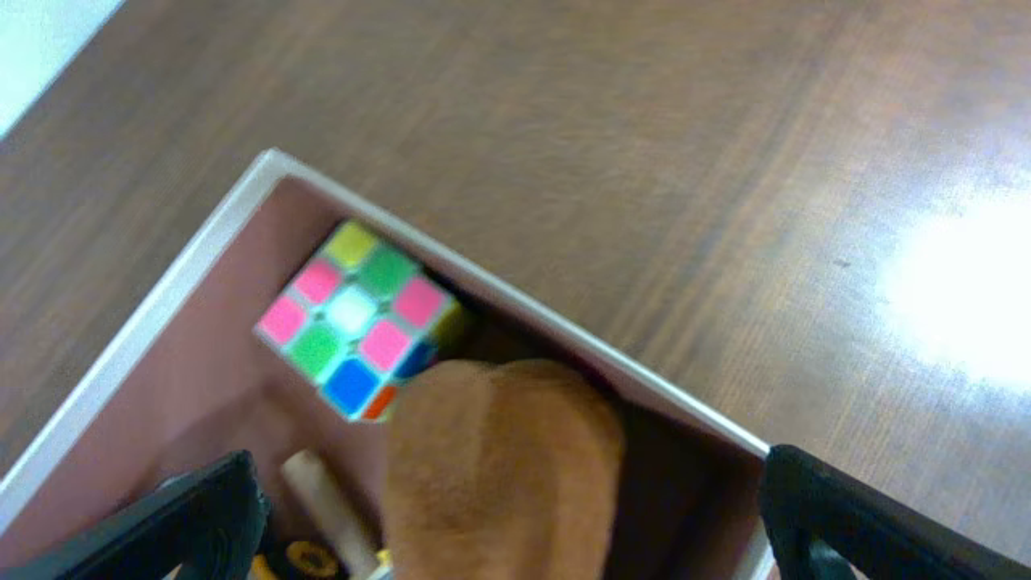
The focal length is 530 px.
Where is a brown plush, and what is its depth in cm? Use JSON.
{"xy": [506, 432], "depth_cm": 14.7}
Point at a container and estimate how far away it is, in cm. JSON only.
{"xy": [187, 393], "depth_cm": 20.4}
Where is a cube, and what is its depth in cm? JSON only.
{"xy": [363, 321], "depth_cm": 19.3}
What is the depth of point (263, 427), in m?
0.25
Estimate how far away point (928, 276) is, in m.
0.22
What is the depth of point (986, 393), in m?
0.21
